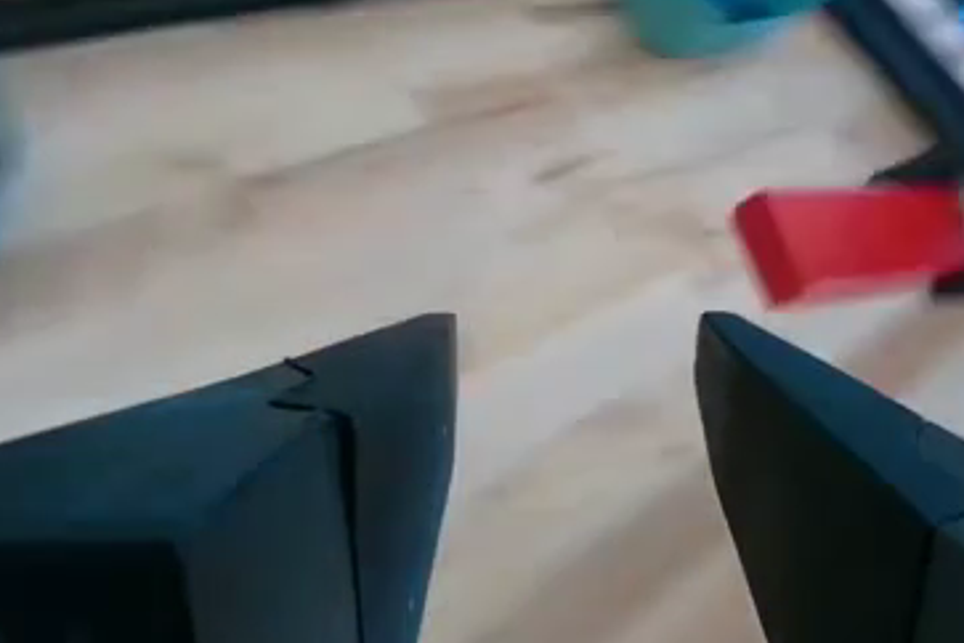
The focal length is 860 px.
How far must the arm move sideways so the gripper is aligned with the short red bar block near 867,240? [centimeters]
The lateral shift required before the jaws line up with the short red bar block near 867,240 is 9.0 cm right.

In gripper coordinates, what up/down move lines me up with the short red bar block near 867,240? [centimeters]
In the gripper's own frame, the vertical correction needed to align with the short red bar block near 867,240 is 3.4 cm down.

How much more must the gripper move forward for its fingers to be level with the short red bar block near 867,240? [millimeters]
Only counting the approach direction, the short red bar block near 867,240 is forward of the fingertip plane by 121 mm.

